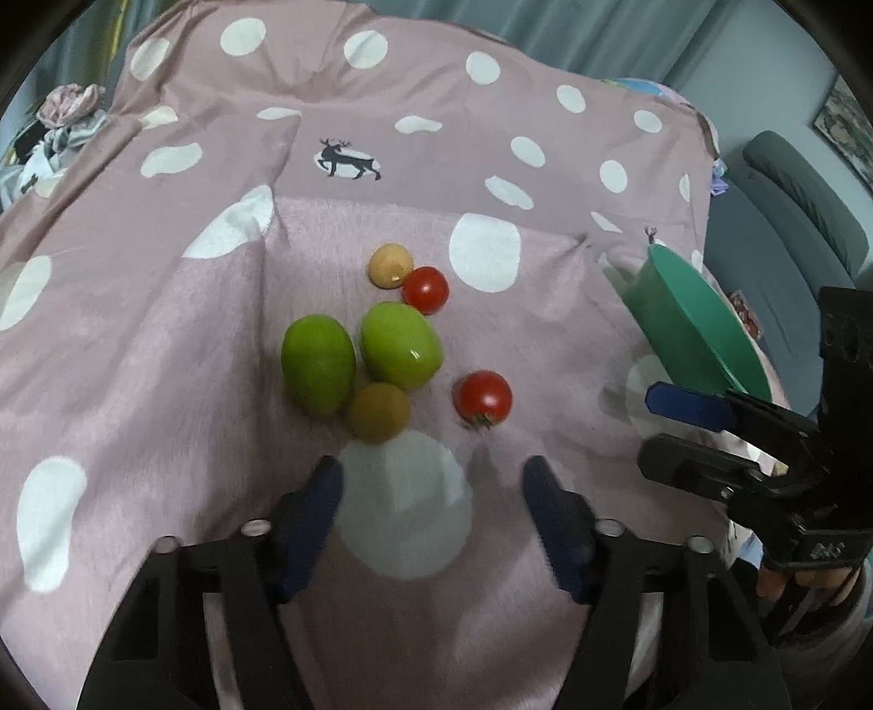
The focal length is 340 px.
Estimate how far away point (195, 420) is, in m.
0.099
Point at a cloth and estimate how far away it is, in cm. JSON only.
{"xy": [240, 237], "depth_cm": 14.7}
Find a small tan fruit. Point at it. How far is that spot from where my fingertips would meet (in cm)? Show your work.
Where the fingertips would meet: pixel (433, 460), depth ≈ 13.1 cm
Small tan fruit: pixel (389, 267), depth ≈ 19.4 cm
Forward = object depth - fingertip depth = 19.4 - 13.1 = 6.3 cm
Right of the fingertips ≈ -2.7 cm
Down from the fingertips ≈ -9.8 cm
Total distance = √(forward² + right² + down²) = √(6.3² + (-2.7)² + (-9.8)²) = 12.0 cm
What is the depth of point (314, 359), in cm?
13.2
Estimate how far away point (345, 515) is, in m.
0.126
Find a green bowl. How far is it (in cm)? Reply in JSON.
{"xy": [701, 343], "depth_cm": 18.7}
